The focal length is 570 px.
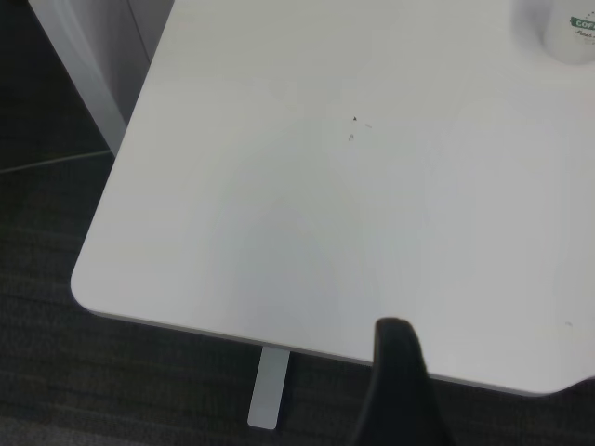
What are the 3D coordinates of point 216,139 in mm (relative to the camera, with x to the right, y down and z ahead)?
(-86, -88, 557)

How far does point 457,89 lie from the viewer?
577mm

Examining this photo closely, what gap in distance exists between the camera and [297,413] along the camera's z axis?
1368mm

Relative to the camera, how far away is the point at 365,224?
1.696 ft

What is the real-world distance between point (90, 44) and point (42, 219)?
1.18 meters

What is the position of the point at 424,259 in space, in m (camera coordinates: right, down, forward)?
(0.106, 0.027, 0.502)

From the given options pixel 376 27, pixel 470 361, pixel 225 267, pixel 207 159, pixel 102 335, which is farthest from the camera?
pixel 102 335

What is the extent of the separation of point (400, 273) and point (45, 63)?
68.21 inches

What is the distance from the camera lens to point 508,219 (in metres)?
0.52

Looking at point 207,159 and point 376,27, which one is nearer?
point 207,159

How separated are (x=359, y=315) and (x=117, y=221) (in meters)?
0.23

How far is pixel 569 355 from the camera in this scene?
467mm

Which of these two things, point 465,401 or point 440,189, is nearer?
point 440,189

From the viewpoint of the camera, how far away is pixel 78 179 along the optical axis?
1.65 m

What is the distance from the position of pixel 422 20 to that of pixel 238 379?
40.46 inches

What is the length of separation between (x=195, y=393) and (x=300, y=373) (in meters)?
0.26

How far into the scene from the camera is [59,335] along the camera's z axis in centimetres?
145.6

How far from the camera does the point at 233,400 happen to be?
138.2 centimetres

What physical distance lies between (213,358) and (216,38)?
97.9 cm

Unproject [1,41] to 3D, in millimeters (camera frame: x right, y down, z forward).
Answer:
(-998, -623, 1895)

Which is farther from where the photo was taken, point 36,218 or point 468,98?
point 36,218

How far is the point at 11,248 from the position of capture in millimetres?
1563

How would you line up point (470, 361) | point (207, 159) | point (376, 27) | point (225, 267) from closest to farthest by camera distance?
point (470, 361), point (225, 267), point (207, 159), point (376, 27)
